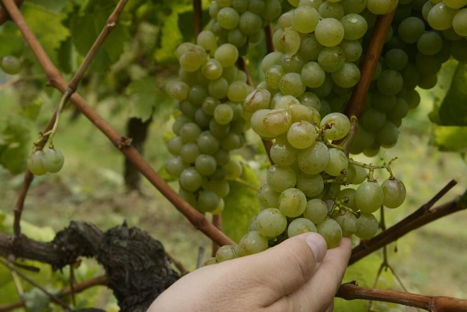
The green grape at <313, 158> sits 37.4 cm from the camera.
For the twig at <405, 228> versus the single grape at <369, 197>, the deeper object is the twig.
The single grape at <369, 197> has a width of 1.3 cm.
